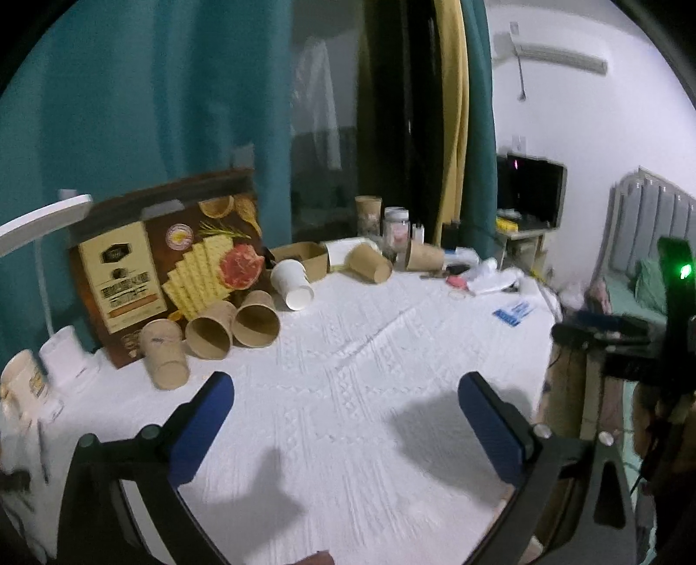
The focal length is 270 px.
the spot at pixel (378, 457) distance from viewpoint: 0.24 metres
spatial distance the spot at pixel (217, 175) to the spot at pixel (234, 153): 0.14 metres
the spot at pixel (217, 175) or the spot at pixel (234, 153) in front: The spot at pixel (217, 175)
Distance (the spot at pixel (434, 380), the spot at pixel (460, 205)): 0.97 metres
camera depth of the spot at pixel (526, 257): 1.36 metres
the spot at pixel (460, 205) vs the spot at pixel (195, 355) closest: The spot at pixel (195, 355)
the spot at pixel (434, 380) observed depth: 0.33 metres
